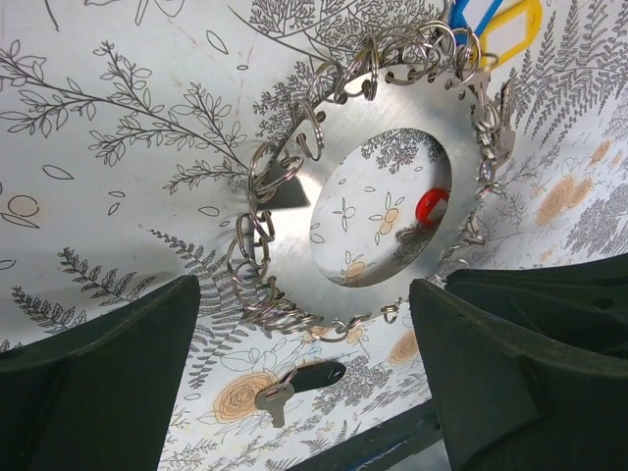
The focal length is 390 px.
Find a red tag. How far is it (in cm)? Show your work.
Pixel: (433, 205)
Opposite edges: (424, 225), (438, 188)
Apparent span = sqrt((438 - 424)^2 + (225 - 188)^2) = 40 px
True span ≈ 2.4 cm
Depth = focal length * true span / apparent span = 390 * 2.4 / 40 = 23.4 cm
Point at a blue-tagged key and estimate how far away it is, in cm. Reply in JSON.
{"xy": [476, 17], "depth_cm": 16.7}
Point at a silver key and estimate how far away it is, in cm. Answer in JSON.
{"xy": [271, 399], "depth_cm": 23.8}
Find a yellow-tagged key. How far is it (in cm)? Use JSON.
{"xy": [511, 31], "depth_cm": 18.5}
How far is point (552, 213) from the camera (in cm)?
33.1
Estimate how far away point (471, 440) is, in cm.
9.4
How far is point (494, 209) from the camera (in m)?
0.270
